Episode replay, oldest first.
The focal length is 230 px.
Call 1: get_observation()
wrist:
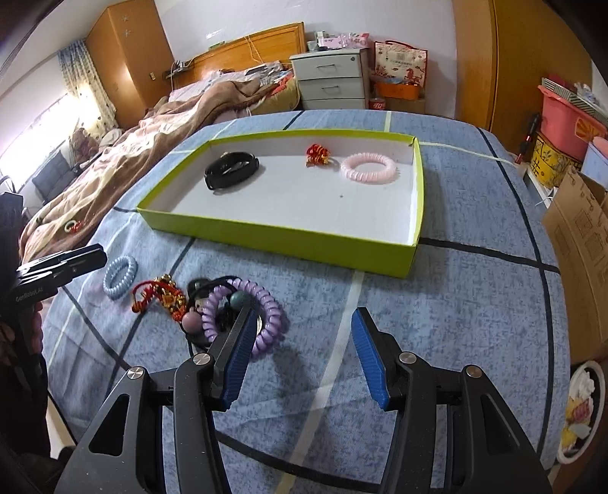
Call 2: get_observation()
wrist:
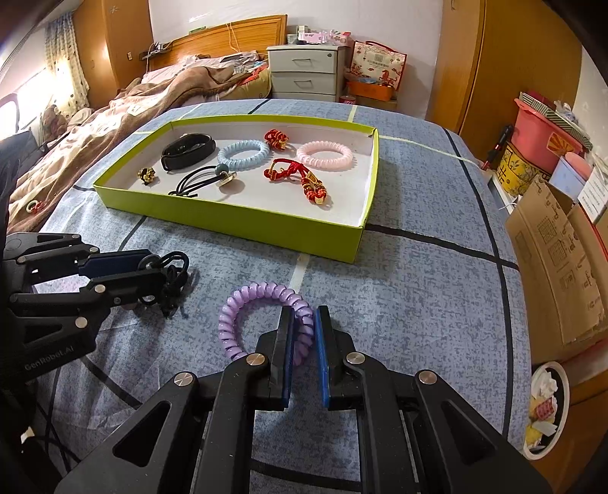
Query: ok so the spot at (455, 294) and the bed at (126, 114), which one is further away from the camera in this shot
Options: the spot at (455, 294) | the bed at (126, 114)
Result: the bed at (126, 114)
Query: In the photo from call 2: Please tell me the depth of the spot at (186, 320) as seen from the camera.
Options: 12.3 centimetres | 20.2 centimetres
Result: 12.3 centimetres
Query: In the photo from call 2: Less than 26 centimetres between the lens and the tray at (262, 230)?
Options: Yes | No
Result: Yes
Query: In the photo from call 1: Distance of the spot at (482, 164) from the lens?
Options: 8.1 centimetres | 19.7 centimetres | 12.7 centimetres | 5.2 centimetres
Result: 19.7 centimetres
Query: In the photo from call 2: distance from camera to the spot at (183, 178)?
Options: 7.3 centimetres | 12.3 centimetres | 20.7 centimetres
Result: 20.7 centimetres
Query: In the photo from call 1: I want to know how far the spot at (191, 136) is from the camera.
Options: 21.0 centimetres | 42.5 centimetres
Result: 42.5 centimetres
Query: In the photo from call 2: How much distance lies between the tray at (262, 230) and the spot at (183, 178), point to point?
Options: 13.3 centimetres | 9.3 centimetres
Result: 13.3 centimetres
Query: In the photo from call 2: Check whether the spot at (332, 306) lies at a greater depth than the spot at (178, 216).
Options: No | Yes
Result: No
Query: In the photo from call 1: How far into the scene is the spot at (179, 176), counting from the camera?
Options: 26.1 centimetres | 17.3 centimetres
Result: 26.1 centimetres
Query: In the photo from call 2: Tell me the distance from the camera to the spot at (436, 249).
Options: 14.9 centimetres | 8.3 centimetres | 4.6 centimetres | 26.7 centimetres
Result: 14.9 centimetres
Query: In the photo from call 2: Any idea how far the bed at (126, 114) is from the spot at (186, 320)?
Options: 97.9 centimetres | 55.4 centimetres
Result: 97.9 centimetres
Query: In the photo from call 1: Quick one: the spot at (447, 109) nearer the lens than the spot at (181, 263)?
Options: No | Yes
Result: No
